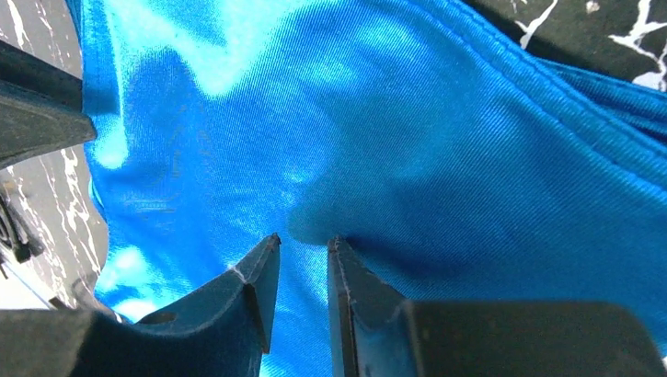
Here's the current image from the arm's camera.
Operator: Estimate the camera's range to point (565, 47). Tell me briefly.
Robot: That's 8.7 cm.
Operator: Estimate the camera's range to point (14, 75). Tell me briefly.
Robot: That's 15.1 cm.
Operator: Estimate the camera's range to point (51, 120). Tell me briefly.
Robot: That's 14.9 cm.
